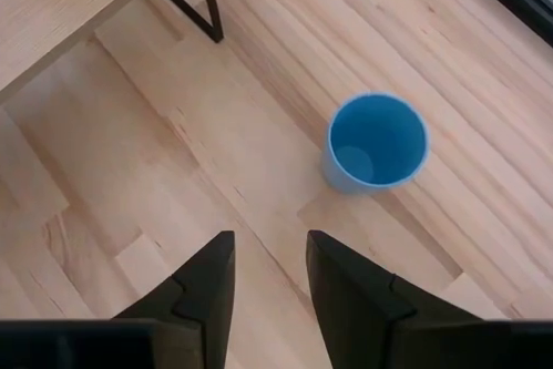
### I'm aiming for the blue cup: left or right from here?
right

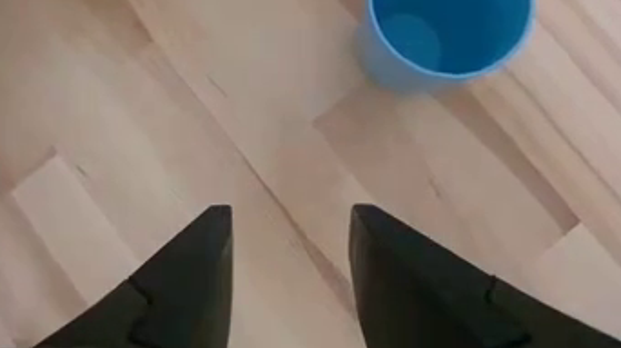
### I'm aiming for the short blue cup: left or right from here?
right

